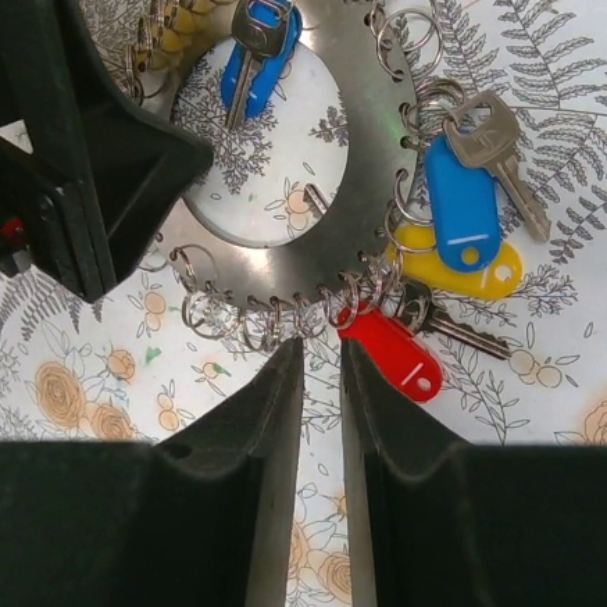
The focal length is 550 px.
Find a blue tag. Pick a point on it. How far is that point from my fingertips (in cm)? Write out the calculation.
Where the fingertips would meet: pixel (320, 350), depth: about 14.9 cm
Blue tag: pixel (461, 190), depth: about 18.2 cm
Forward = object depth - fingertip depth = 18.2 - 14.9 = 3.3 cm
Right of the fingertips: about 4.7 cm
Down from the fingertips: about -4.9 cm
Straight-line distance = sqrt(forward^2 + right^2 + down^2) = sqrt(3.3^2 + 4.7^2 + (-4.9)^2) = 7.5 cm
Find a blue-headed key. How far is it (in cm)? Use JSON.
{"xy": [267, 24], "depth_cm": 20.5}
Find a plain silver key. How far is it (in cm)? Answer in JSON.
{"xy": [422, 314], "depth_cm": 20.8}
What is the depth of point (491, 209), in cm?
18.3
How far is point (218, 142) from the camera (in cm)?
23.4
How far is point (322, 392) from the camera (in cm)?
23.5
